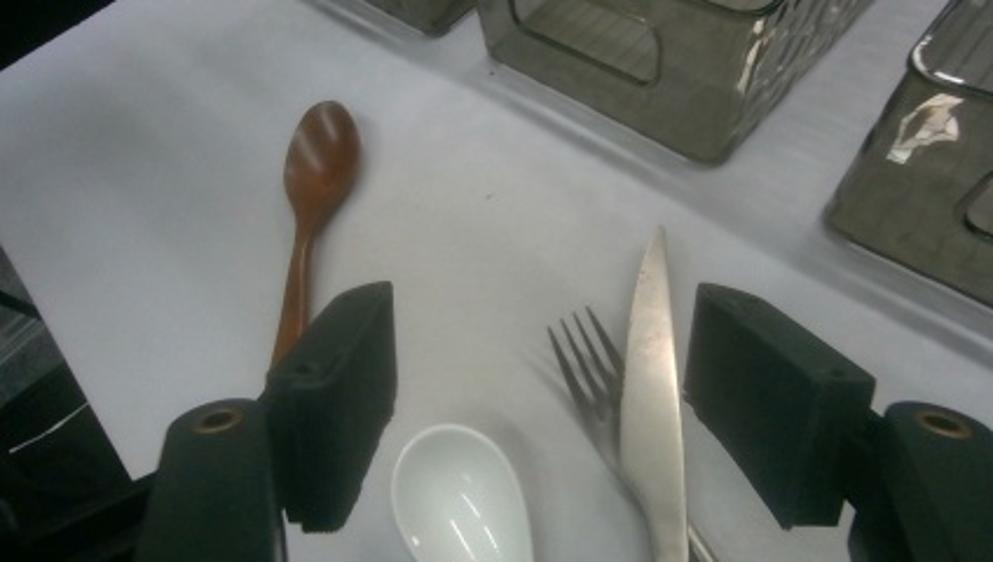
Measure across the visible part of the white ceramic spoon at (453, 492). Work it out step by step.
Physical size ~ 4.3 cm
Edge pixels: (392, 492), (521, 492)
Size in pixels = 521 - 392 = 129 px
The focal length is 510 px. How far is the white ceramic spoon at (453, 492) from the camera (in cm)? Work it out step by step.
Depth = focal length * physical size / size in pixels = 510 * 4.3 / 129 = 17.0 cm
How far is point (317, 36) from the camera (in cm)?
33.6
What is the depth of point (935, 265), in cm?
18.0
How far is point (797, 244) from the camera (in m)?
0.205
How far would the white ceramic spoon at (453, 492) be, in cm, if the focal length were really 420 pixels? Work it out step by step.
Depth = focal length * physical size / size in pixels = 420 * 4.3 / 129 = 14.0 cm
